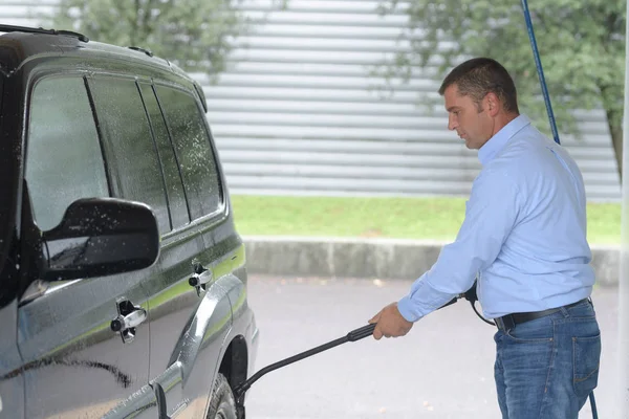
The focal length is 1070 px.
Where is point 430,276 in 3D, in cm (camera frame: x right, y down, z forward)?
(42, 24, 384)

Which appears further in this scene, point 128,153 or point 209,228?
point 209,228

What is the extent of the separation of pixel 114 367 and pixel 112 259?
1.74 ft

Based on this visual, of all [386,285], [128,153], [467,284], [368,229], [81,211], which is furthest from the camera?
[368,229]

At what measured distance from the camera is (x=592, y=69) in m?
13.3

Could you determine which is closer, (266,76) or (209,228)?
(209,228)

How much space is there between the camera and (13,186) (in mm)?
2326

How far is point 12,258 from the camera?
2250 mm

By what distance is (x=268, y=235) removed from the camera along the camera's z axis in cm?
1191

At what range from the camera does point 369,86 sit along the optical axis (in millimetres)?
14188

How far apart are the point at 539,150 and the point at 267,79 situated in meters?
10.7

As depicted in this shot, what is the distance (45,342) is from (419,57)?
40.5 ft

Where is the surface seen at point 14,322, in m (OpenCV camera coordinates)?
(-0.62, 0.23, 2.19)

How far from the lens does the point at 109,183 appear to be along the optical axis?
9.62 feet

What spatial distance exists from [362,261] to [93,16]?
5010 mm

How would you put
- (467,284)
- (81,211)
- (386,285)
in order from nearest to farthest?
(81,211) < (467,284) < (386,285)

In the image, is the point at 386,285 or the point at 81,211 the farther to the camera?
the point at 386,285

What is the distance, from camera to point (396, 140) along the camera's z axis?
1449cm

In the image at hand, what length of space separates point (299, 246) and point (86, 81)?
329 inches

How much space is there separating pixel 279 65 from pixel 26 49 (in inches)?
469

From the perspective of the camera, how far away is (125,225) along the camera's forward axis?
2297mm

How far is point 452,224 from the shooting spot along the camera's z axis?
519 inches

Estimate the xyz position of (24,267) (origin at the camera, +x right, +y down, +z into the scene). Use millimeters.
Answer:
(-610, 122, 2244)
